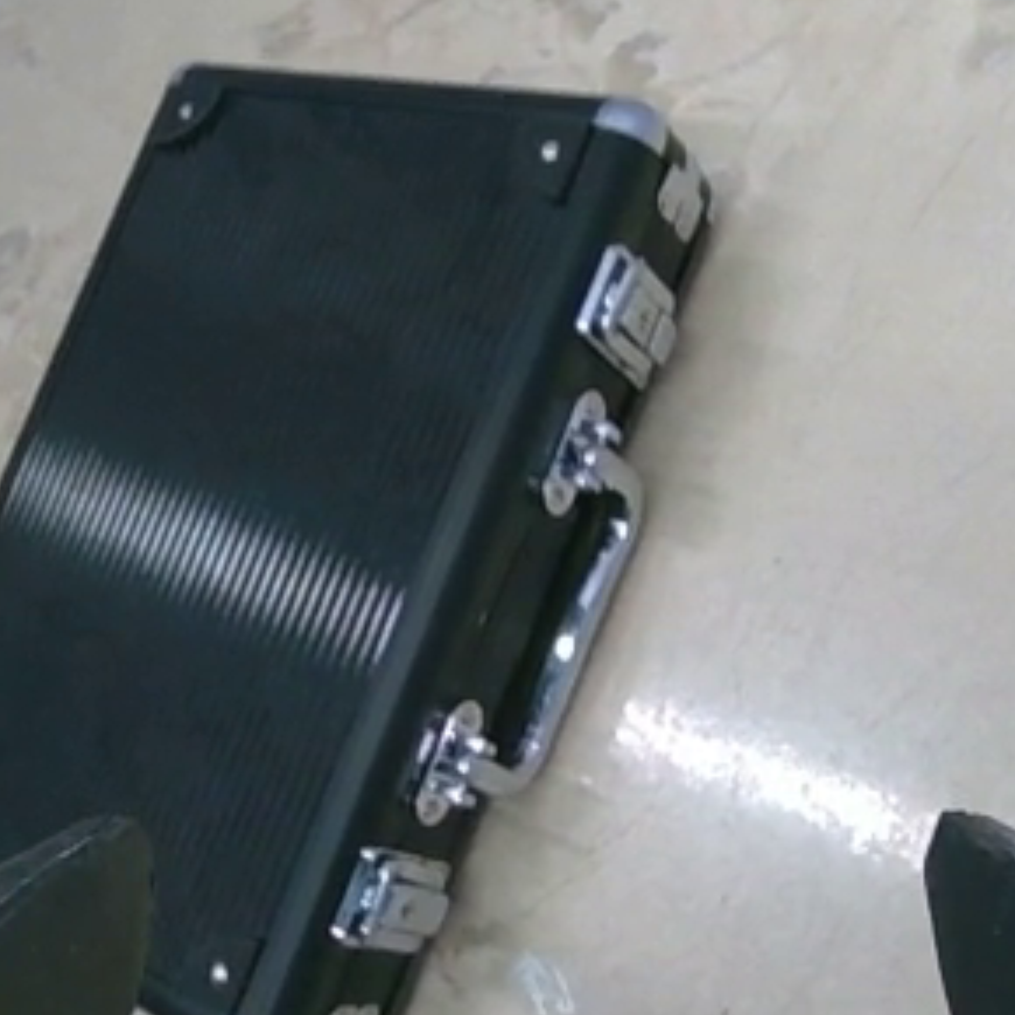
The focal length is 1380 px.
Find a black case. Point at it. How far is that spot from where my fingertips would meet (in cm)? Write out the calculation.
Where the fingertips would meet: at (532, 845), depth ≈ 14.9 cm
Black case: at (302, 544), depth ≈ 40.5 cm
Ahead = object depth − fingertip depth = 40.5 − 14.9 = 25.6 cm
Right of the fingertips ≈ -7.0 cm
Down from the fingertips ≈ -5.8 cm
Straight-line distance = √(ahead² + right² + down²) = √(25.6² + (-7.0)² + (-5.8)²) = 27.2 cm
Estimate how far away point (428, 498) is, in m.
0.388
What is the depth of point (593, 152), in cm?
38.7
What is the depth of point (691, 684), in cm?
40.2
